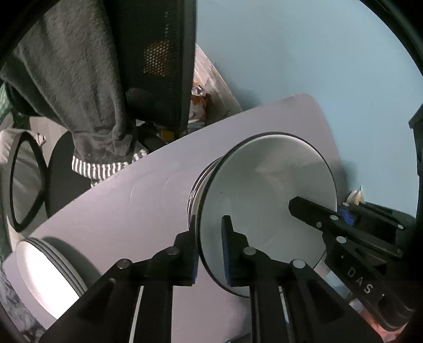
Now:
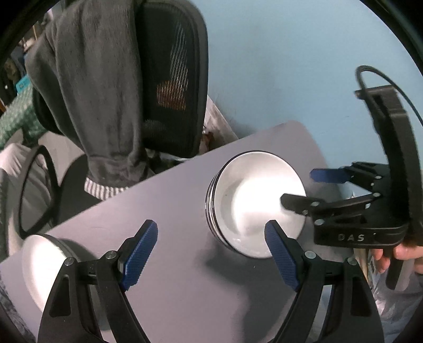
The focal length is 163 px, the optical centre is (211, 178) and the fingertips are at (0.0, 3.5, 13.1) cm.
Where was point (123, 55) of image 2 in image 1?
[88, 23]
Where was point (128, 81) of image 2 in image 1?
[98, 50]
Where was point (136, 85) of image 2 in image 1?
[108, 52]
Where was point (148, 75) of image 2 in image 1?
[122, 39]
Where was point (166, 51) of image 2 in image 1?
[142, 9]
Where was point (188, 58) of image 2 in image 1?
[171, 17]
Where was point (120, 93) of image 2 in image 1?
[91, 65]
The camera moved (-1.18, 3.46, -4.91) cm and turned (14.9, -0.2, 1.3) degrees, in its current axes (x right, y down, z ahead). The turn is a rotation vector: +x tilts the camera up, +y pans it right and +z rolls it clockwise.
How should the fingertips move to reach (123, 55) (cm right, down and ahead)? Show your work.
Same point in image 1: (88, 23)
Lens distortion: too large to triangulate
Estimated depth ≈ 16.4 cm
Right of the camera ≈ -13.0 cm
Down from the camera ≈ -18.2 cm
Offset = (right, down, depth) - fingertips = (-13.0, -18.2, 16.4) - (0.0, 3.5, 13.1) = (-13.0, -21.7, 3.3) cm
Between the fingers? no
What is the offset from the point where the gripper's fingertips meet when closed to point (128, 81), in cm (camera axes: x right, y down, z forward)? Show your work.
Same point in image 1: (98, 50)
Lens distortion: too large to triangulate
Estimated depth ≈ 20.7 cm
Right of the camera ≈ -13.5 cm
Down from the camera ≈ -15.8 cm
Offset = (right, down, depth) - fingertips = (-13.5, -15.8, 20.7) - (0.0, 3.5, 13.1) = (-13.5, -19.3, 7.6) cm
Between the fingers? no
